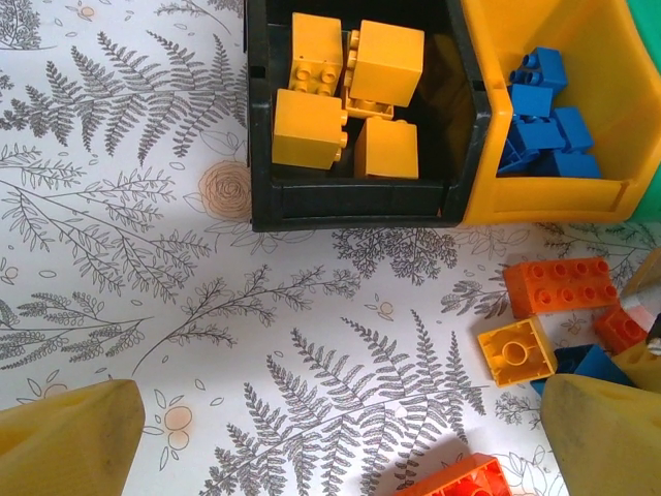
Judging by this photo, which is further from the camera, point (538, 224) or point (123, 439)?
point (538, 224)

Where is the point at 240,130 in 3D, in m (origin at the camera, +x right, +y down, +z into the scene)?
(-0.060, -0.076, 0.259)

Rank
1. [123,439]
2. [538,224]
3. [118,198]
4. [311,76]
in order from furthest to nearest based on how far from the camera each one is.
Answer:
1. [538,224]
2. [311,76]
3. [118,198]
4. [123,439]

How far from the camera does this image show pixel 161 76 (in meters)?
0.260

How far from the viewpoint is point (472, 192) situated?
224 mm

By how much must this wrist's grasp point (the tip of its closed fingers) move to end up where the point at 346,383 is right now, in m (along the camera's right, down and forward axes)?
(0.005, 0.040, 0.127)

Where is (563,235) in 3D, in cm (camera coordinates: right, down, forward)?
(16.3, -1.0, 28.4)

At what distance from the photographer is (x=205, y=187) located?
0.791 ft

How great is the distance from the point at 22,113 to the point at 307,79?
16.9 centimetres

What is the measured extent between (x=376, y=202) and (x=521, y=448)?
0.163m

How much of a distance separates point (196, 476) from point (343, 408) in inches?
3.10

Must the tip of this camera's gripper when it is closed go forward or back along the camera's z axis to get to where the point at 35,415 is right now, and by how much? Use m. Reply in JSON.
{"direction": "back", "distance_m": 0.020}

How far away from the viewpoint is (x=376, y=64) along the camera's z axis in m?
0.227

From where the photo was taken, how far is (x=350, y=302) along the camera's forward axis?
236 millimetres

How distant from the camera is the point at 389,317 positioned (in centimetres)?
23.8

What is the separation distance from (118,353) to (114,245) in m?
0.059

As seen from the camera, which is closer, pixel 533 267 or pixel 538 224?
pixel 533 267

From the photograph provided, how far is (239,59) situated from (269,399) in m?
0.222

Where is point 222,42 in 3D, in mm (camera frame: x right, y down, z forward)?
(-78, -144, 279)

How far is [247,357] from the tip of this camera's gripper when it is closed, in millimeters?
132

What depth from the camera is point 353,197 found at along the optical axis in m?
0.213

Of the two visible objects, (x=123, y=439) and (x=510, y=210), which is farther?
(x=510, y=210)

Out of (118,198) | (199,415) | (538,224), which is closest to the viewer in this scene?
(199,415)

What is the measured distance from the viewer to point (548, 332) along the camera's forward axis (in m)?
0.256

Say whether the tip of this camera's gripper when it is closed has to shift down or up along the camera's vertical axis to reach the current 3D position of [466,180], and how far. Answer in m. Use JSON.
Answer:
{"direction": "up", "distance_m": 0.071}

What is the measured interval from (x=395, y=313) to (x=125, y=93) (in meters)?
0.216

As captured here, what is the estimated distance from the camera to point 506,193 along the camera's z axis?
230 millimetres
